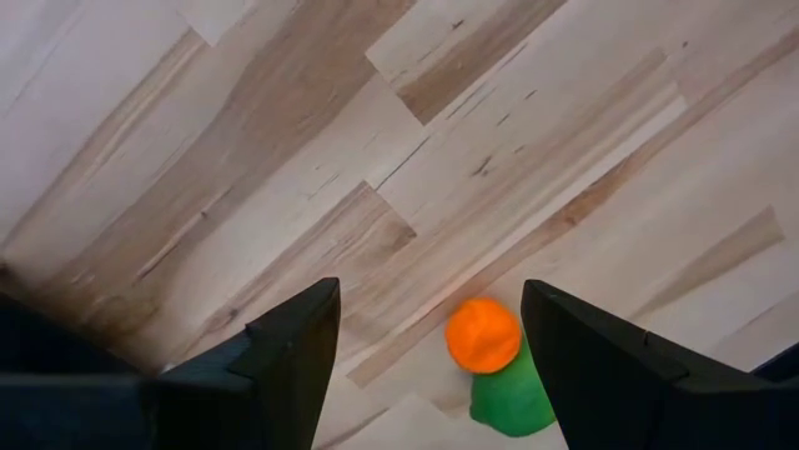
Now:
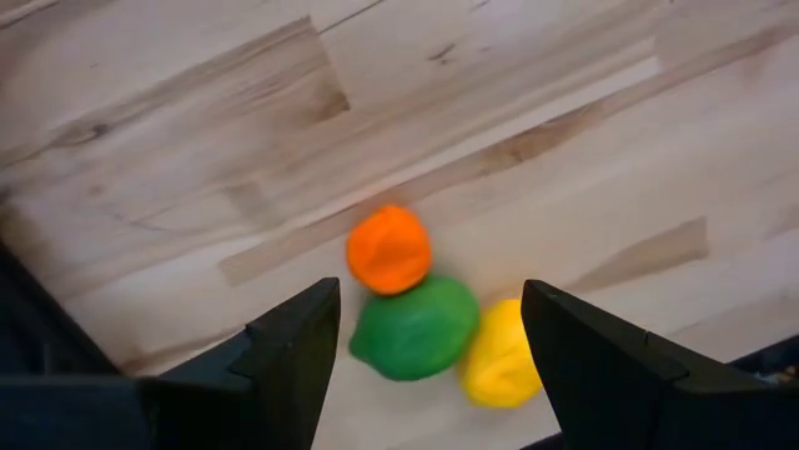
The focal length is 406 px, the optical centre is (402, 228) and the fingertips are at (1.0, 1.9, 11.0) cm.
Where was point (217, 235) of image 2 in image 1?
[339, 357]
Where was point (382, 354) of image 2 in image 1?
[502, 420]
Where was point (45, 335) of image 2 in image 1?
out of view
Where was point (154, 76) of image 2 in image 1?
[261, 265]
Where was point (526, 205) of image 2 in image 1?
[590, 254]
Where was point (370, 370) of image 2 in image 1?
[493, 431]
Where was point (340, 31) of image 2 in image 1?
[392, 182]
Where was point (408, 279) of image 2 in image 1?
[508, 354]
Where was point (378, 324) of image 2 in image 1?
[492, 397]
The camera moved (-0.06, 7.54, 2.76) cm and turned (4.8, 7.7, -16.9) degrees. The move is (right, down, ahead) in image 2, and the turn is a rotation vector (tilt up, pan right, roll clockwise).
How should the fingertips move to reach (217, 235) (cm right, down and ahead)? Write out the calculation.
Match in image 1: (339, 357)
Lens distortion: small
Without the rotation = (339, 357) rotated by (-4.8, -7.7, 16.9) degrees = (237, 367)
Parallax in y = 367 - 235 = 132 px
Pixels from centre = 367 - 228 = 139 px
Depth = (focal length * move down - pixels from centre * move ahead) / parallax = (406 * 7.54 - 139 * 2.76) / 132 = (3061.24 - 383.64) / 132 = 2677.6 / 132 = 20.3 cm
Right of the camera = (x - centre x) * depth / focal length = (217 - 402) * 20.3 / 406 = -9.2 cm
Down from the camera = (y - centre y) * depth / focal length = (235 - 228) * 20.3 / 406 = 0.3 cm
From the fingertips = (right, down, depth) - fingertips = (-9.2, 0.3, 20.3) - (1.0, 1.9, 11.0) = (-10.2, -1.6, 9.3) cm
Would the fingertips close on that exact spot? no
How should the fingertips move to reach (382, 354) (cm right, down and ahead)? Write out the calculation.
Match in image 1: (502, 420)
Lens distortion: small
Without the rotation = (502, 420) rotated by (-4.8, -7.7, 16.9) degrees = (383, 474)
Parallax in y = 474 - 354 = 120 px
Pixels from centre = 474 - 228 = 246 px
Depth = (focal length * move down - pixels from centre * move ahead) / parallax = (406 * 7.54 - 246 * 2.76) / 120 = (3061.24 - 678.96) / 120 = 2382.28 / 120 = 19.9 cm
Right of the camera = (x - centre x) * depth / focal length = (382 - 402) * 19.9 / 406 = -1.0 cm
Down from the camera = (y - centre y) * depth / focal length = (354 - 228) * 19.9 / 406 = 6.2 cm
From the fingertips = (right, down, depth) - fingertips = (-1.0, 6.2, 19.9) - (1.0, 1.9, 11.0) = (-2.0, 4.3, 8.9) cm
Would the fingertips close on that exact spot? no
